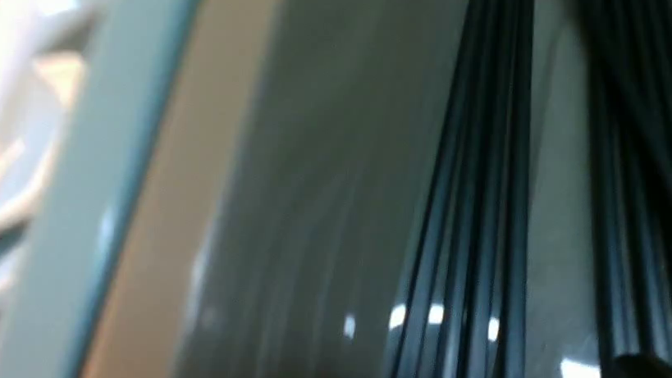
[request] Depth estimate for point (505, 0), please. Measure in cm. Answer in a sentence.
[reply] The depth of point (505, 0) is 22.0 cm.
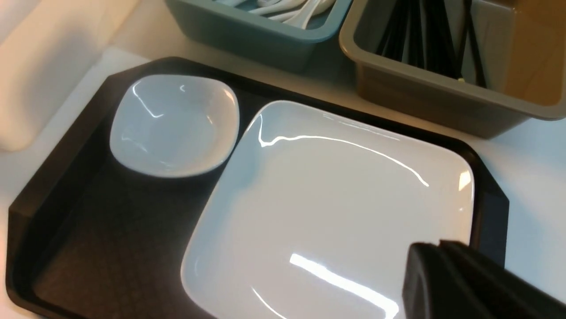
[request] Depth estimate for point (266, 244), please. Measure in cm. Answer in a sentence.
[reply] The depth of point (266, 244) is 37.7 cm.
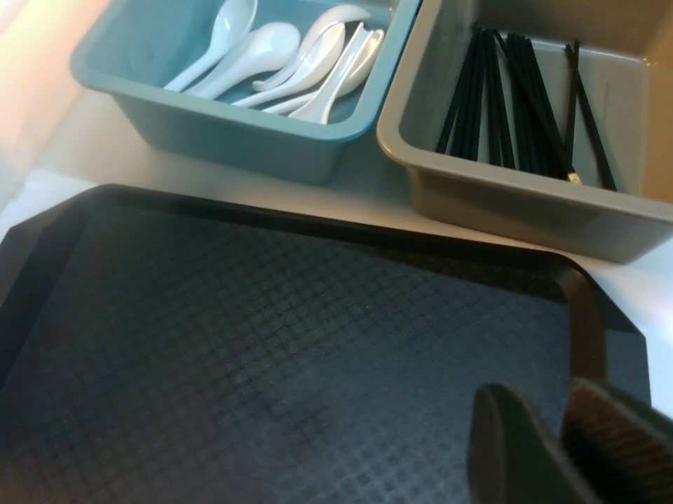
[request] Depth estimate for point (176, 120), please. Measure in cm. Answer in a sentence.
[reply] The depth of point (176, 120) is 46.0 cm.
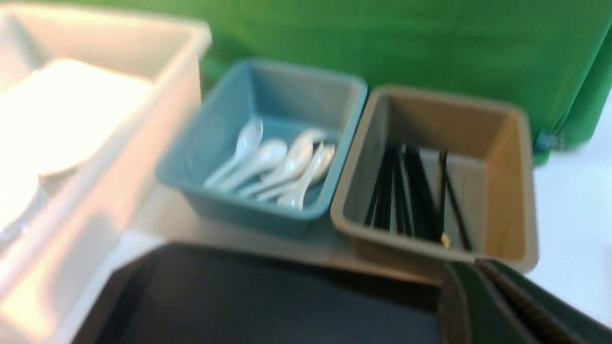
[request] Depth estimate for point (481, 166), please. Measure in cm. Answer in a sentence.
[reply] The depth of point (481, 166) is 69.8 cm.
